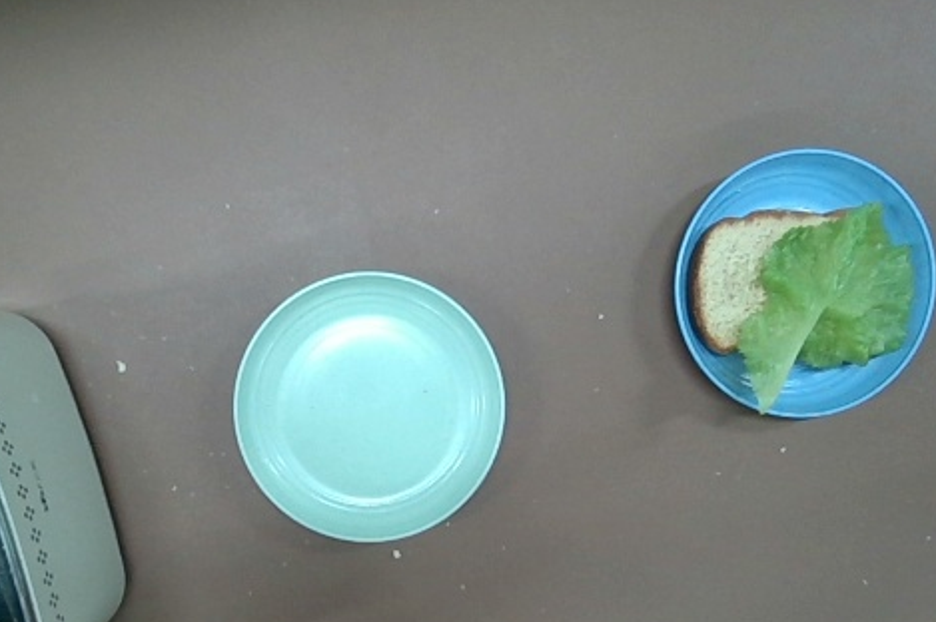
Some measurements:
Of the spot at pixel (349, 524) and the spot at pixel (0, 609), the spot at pixel (349, 524) is lower.
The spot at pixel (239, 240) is 0 in above the tabletop.
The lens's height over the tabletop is 23 in.
